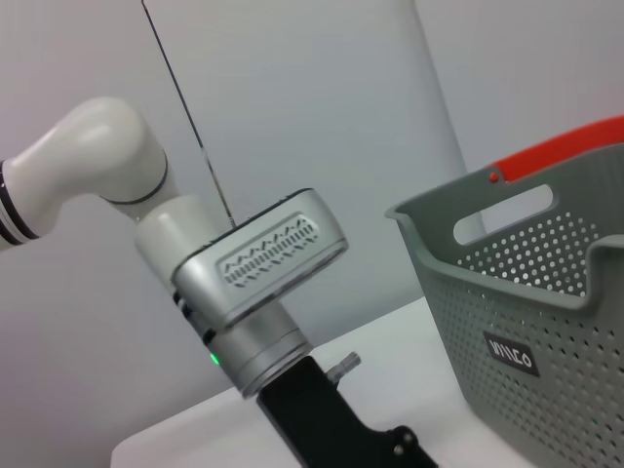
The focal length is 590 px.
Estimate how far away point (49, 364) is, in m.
0.77
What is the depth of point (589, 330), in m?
0.30
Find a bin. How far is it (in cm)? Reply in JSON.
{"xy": [546, 292], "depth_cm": 32.1}
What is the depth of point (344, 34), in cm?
82.3
